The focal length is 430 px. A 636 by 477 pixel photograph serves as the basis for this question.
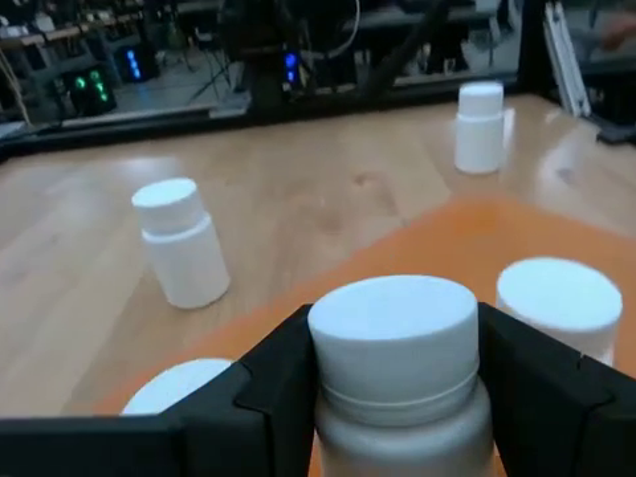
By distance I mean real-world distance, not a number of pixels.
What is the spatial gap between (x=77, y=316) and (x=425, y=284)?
257 mm

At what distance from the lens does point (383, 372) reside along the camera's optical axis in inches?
3.01

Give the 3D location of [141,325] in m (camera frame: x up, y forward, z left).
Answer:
(-0.052, 0.262, 0.104)

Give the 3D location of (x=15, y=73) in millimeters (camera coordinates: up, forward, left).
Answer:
(1452, 3972, 2653)

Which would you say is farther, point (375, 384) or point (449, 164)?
point (449, 164)

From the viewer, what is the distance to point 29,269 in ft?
1.11

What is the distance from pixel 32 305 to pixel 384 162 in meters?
0.31

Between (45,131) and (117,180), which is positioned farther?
(45,131)

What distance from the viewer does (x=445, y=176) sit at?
375 mm

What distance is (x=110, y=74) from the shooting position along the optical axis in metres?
4.69

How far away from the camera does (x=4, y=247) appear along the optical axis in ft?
1.24

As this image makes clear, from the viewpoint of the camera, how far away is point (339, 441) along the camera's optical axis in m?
0.08

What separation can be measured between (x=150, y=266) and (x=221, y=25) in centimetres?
36.3

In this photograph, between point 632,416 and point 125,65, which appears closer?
point 632,416

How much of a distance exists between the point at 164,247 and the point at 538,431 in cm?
20.9

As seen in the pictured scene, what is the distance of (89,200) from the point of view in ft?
1.45

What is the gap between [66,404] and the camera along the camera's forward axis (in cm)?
21.8
